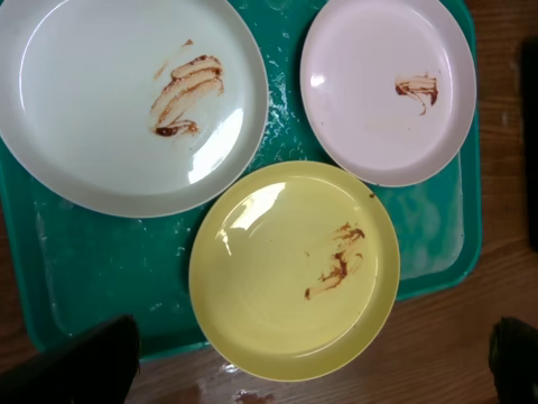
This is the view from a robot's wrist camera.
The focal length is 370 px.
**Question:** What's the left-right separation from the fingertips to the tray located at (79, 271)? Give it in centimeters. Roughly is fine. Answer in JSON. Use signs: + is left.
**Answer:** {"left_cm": 18}

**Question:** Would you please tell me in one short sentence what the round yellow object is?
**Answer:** It is a plate with reddish-brown smears on it.

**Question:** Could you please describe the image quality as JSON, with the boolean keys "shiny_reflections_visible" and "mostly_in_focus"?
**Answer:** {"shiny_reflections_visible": true, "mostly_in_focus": true}

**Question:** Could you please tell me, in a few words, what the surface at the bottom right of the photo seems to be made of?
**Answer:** Brown wood, or a wood-look material

